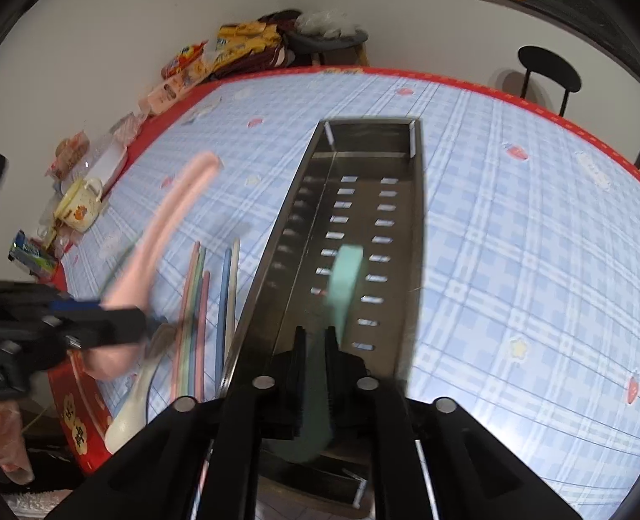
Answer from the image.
How far apart are the steel tray at pixel (417, 224) and the pink spoon at pixel (169, 228) in real space, point to point?
=> ~14.2 cm
How far apart are the cream-coloured plastic spoon at pixel (133, 407) and the chopsticks at pixel (202, 309) in real space, point to point?
=> ~12.9 cm
How far apart are the green spoon at pixel (344, 278) and point (391, 319) in real space, point to point?
=> ~4.5 cm
